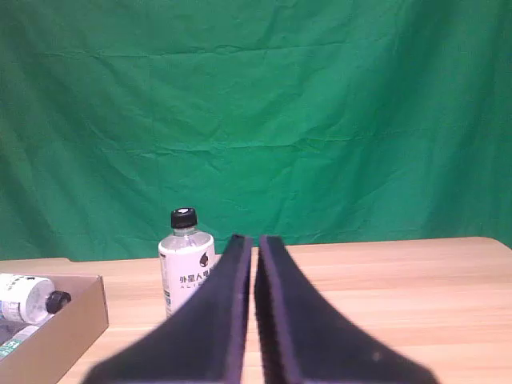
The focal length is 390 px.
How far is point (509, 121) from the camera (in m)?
1.006
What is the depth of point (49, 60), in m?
1.080
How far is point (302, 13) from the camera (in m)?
1.015
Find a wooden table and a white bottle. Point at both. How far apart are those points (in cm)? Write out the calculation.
Wooden table: pixel (400, 296), depth ≈ 61.2 cm
White bottle: pixel (186, 261), depth ≈ 44.7 cm
Offset in the image plane ≈ 31.5 cm
Depth offset = 61.2 − 44.7 = 16.5 cm
Distance = √(offset in the image plane² + depth offset²) = √(31.5² + 16.5²) = 35.6 cm
